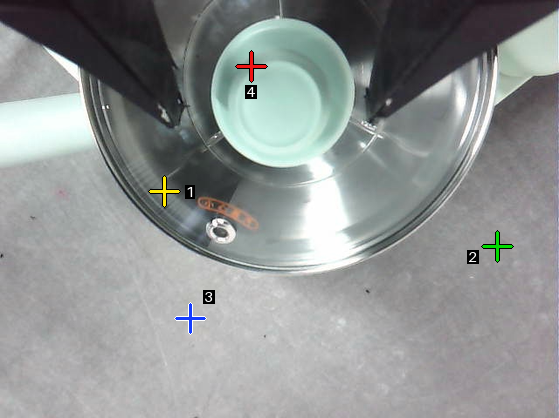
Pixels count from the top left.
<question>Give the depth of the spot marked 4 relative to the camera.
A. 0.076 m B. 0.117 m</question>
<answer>B</answer>
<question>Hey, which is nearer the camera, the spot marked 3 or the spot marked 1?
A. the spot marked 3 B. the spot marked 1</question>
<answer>B</answer>
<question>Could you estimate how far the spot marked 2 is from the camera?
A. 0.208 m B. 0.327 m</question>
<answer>B</answer>
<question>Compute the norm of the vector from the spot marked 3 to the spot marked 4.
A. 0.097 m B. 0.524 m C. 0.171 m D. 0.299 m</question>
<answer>D</answer>
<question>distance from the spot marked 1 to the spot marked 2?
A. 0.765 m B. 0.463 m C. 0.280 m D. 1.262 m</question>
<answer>C</answer>
